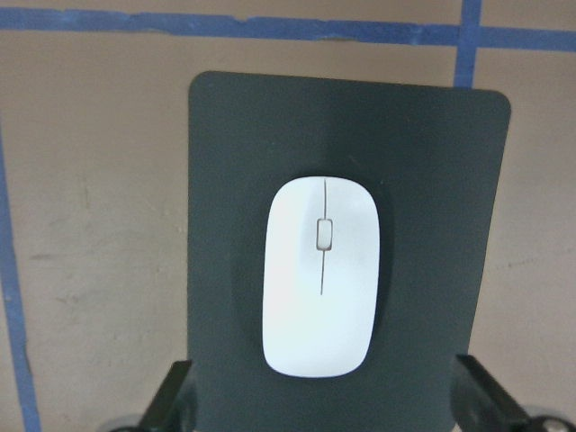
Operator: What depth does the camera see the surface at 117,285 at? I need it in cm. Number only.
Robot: 22.8
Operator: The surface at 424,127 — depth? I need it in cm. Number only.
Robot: 21.4
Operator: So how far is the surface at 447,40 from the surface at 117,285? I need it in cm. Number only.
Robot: 21.4
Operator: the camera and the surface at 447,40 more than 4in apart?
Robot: Yes
